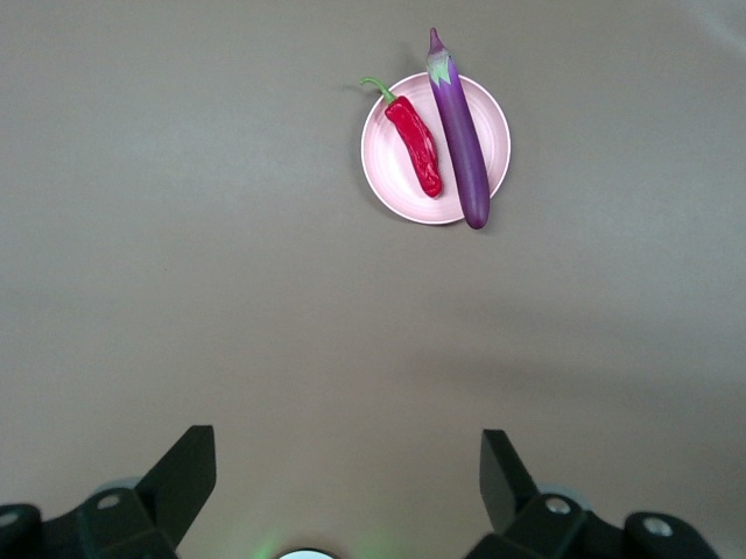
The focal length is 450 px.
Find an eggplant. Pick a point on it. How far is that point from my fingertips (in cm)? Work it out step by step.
Where the fingertips would meet: pixel (348, 455), depth ≈ 16.4 cm
Eggplant: pixel (470, 169), depth ≈ 56.9 cm
Ahead = object depth - fingertip depth = 56.9 - 16.4 = 40.5 cm
Right of the fingertips ≈ 12.8 cm
Down from the fingertips ≈ -20.8 cm
Distance = sqrt(ahead^2 + right^2 + down^2) = sqrt(40.5^2 + 12.8^2 + (-20.8)^2) = 47.3 cm
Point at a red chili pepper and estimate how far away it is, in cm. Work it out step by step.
Pixel: (413, 131)
Edges: (380, 81), (441, 186)
Apparent span = sqrt((441 - 380)^2 + (186 - 81)^2) = 121 px
Physical span ≈ 15.6 cm
Distance from the camera = focal length * physical span / apparent span = 450 * 15.6 / 121 = 58.0 cm
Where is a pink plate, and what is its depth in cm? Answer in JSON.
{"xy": [387, 163], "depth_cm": 61.9}
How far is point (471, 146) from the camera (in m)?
0.566
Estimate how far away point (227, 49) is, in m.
0.611
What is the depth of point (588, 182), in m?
0.626
